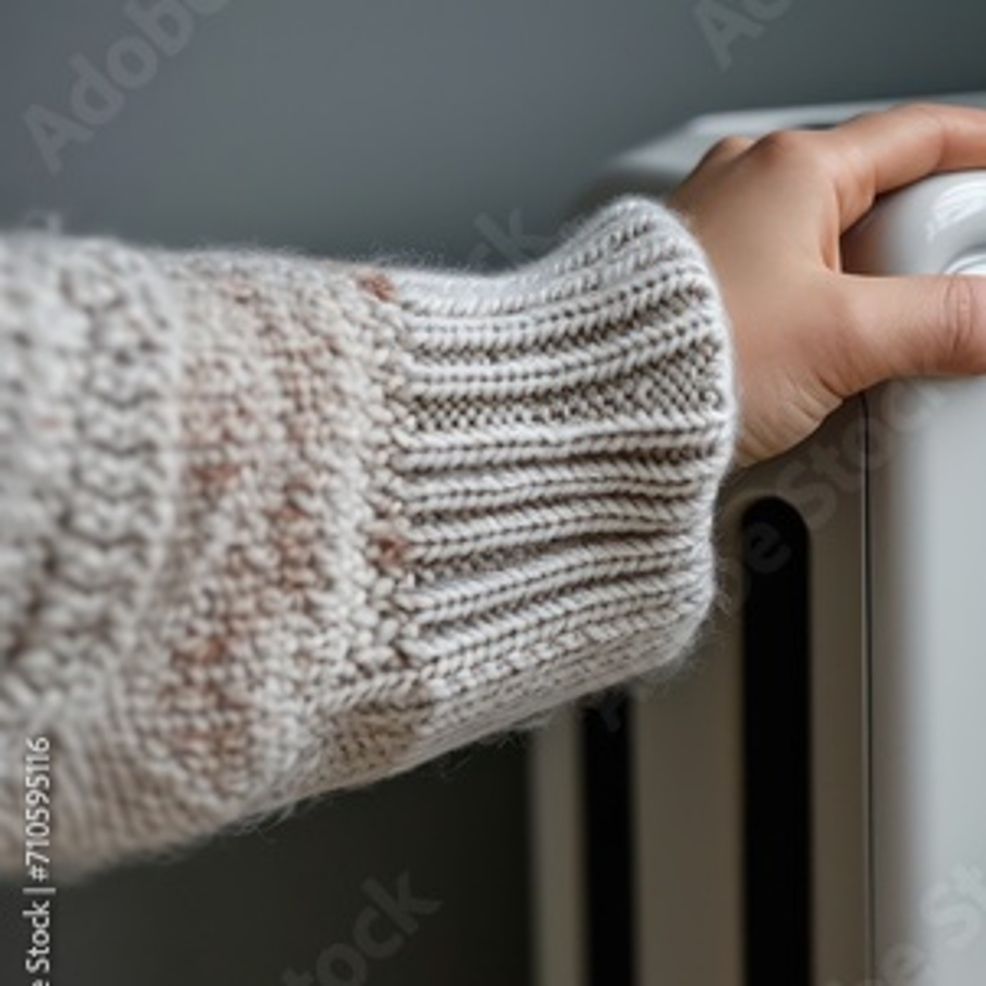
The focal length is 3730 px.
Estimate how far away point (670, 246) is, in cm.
90.7
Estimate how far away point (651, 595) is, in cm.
91.6
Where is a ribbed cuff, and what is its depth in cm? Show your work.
Position in the image: (556, 468)
Opposite edges: (491, 723), (621, 200)
Apparent span = √((621 − 491)² + (723 − 200)²) = 539 px
Actual span ≈ 13.0 cm
Depth = focal length × actual span / apparent span = 3730 × 13.0 / 539 = 90.0 cm
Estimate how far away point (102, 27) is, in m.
1.037
